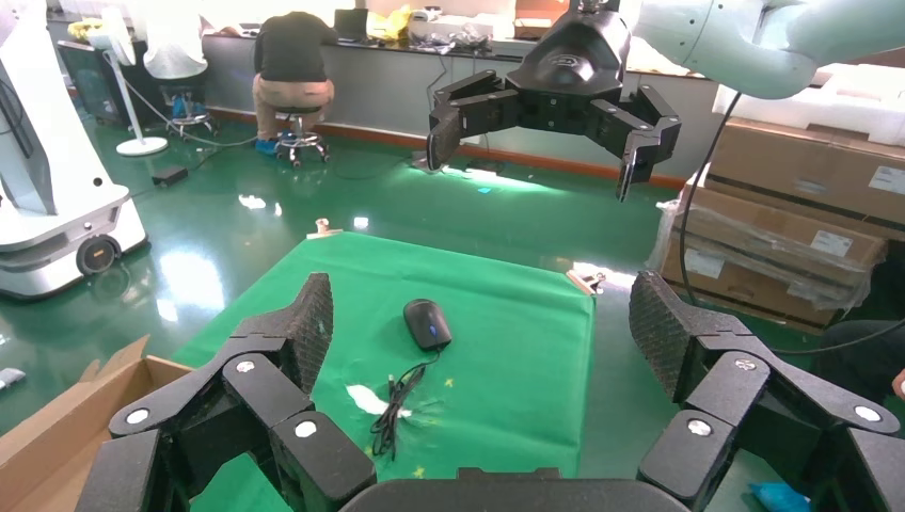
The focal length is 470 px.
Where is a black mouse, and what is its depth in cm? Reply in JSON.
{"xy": [428, 322], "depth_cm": 70.1}
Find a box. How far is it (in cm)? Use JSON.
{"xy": [65, 417], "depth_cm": 52.0}
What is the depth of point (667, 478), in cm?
7.4
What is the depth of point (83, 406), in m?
0.537
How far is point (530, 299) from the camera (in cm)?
80.0
